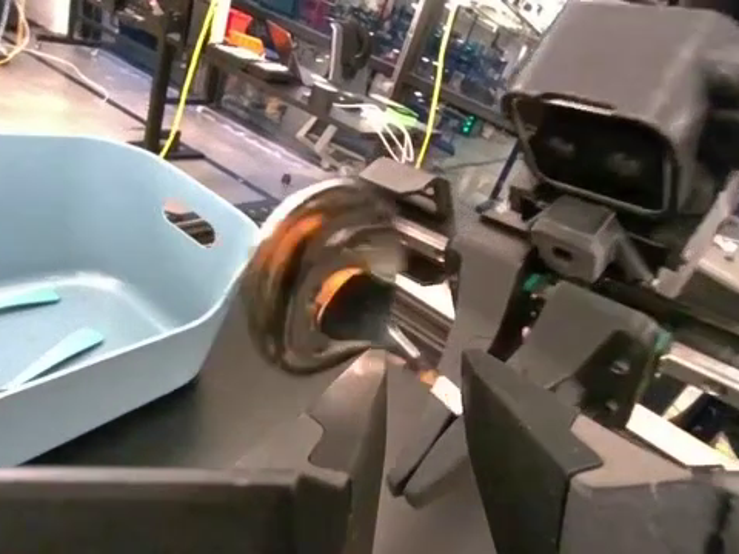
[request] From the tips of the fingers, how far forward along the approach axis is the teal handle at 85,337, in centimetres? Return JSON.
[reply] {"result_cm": 23}
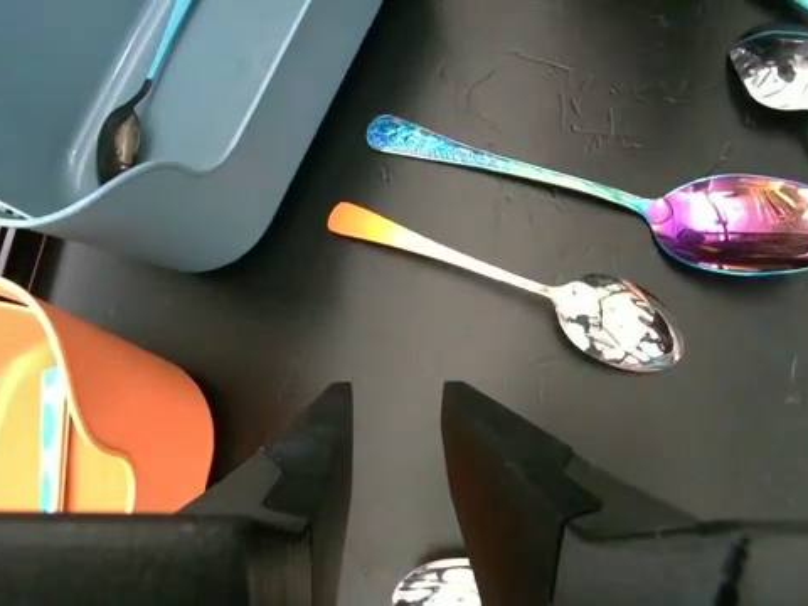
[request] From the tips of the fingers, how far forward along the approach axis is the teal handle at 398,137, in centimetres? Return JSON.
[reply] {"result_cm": 20}
